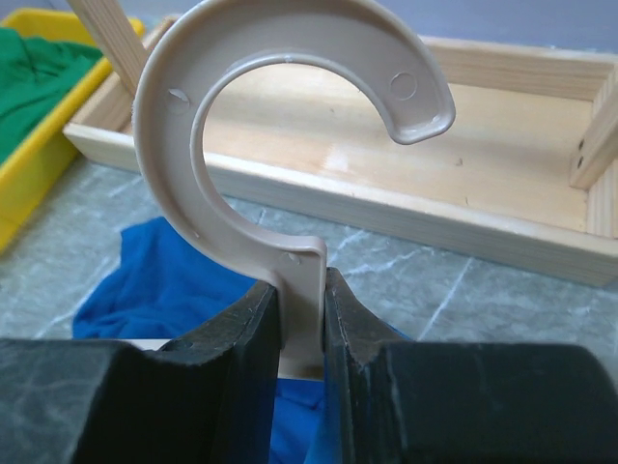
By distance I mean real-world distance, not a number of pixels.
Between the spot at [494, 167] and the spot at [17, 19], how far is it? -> Around 71.5 cm, point to point.
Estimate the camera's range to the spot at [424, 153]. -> Depth: 40.5 cm.
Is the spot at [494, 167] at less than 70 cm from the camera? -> Yep
